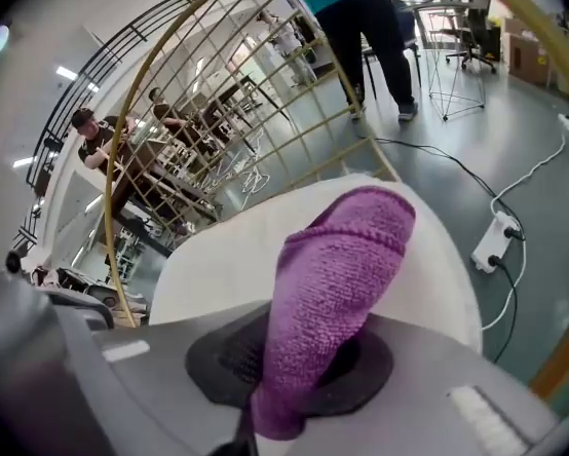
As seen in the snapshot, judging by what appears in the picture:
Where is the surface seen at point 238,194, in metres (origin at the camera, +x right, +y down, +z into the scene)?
(-0.401, -0.290, 1.319)

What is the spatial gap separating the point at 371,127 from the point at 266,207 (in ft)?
3.44

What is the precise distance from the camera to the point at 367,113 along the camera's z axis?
91.4cm

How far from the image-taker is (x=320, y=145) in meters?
1.01

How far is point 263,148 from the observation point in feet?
5.13

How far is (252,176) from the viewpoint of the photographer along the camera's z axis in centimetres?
134.5

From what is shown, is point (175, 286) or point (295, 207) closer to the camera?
point (295, 207)

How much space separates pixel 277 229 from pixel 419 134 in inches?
38.82

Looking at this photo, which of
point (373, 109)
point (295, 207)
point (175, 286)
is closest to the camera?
point (295, 207)

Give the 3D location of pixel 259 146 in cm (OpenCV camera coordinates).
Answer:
(-29.8, -94.4, 167.0)

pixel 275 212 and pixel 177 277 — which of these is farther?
pixel 177 277

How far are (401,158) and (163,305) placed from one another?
98.2 centimetres

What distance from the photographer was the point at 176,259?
10.33 inches

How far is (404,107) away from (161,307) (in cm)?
135.9

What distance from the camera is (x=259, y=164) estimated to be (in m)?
1.39

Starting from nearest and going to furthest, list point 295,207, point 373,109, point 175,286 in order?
point 295,207 < point 175,286 < point 373,109

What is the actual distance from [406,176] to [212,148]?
9.611 ft

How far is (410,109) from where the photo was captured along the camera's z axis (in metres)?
0.63

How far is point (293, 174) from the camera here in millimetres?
1011

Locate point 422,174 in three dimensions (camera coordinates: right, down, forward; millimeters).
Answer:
(593, -232, 509)

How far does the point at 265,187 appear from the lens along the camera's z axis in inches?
44.06

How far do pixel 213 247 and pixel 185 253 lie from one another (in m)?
0.07

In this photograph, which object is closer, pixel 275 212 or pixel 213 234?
pixel 275 212
